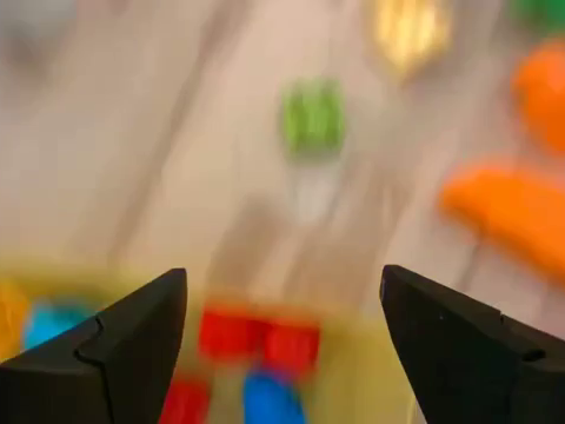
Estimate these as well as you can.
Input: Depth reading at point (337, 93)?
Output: 0.204 metres.
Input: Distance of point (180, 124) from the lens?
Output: 0.221 metres.
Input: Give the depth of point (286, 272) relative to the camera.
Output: 0.221 metres.
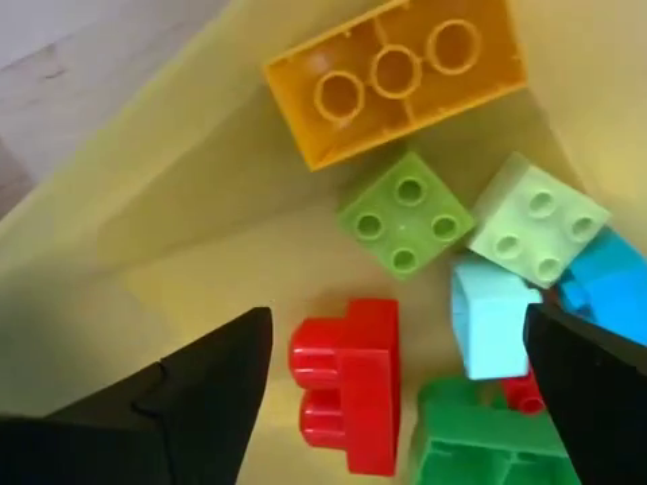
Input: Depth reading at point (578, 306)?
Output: 0.132 metres.
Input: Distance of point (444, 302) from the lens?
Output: 0.170 metres.
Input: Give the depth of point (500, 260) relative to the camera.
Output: 0.133 metres.
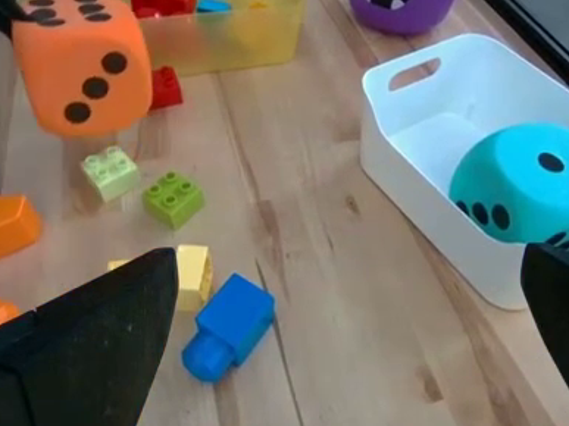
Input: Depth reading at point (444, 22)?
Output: 0.542 metres.
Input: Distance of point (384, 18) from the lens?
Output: 0.496 metres.
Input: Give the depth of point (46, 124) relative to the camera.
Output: 0.330 metres.
